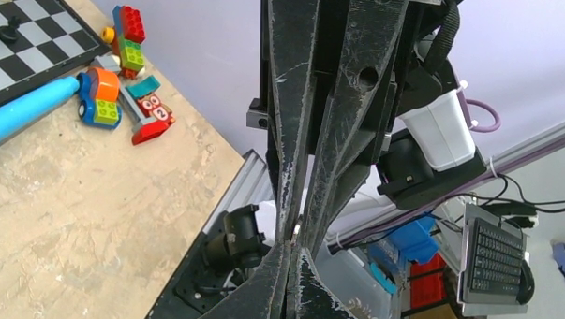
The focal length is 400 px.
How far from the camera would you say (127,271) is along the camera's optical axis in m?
0.591

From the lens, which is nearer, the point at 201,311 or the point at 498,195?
the point at 201,311

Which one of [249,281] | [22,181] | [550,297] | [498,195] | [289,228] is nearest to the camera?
[249,281]

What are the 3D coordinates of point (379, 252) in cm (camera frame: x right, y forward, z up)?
(28.2, 114.5, -27.1)

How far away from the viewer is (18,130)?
58.1 cm

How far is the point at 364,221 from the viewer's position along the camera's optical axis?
0.932m

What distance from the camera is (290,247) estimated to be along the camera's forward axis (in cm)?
13.5

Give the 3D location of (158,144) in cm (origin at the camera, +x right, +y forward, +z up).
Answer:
(-22.3, 75.1, 2.6)

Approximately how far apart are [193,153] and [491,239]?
0.596m

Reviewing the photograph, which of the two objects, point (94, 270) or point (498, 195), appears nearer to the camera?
point (94, 270)

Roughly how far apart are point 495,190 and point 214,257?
1.941 feet

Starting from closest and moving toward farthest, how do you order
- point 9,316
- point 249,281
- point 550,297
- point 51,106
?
point 249,281
point 9,316
point 51,106
point 550,297

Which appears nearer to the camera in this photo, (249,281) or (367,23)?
(249,281)

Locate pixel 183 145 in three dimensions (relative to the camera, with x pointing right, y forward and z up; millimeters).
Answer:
(-190, 796, 26)

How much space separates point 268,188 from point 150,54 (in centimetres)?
37.2

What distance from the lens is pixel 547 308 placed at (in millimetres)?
2479

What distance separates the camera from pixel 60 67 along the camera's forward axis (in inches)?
25.89

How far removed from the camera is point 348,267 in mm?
993

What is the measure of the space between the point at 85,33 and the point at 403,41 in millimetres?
687

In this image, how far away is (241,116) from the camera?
0.880m

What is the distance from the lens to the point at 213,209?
0.772m

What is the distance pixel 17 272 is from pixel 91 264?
8.7 centimetres

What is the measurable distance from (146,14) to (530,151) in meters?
0.775
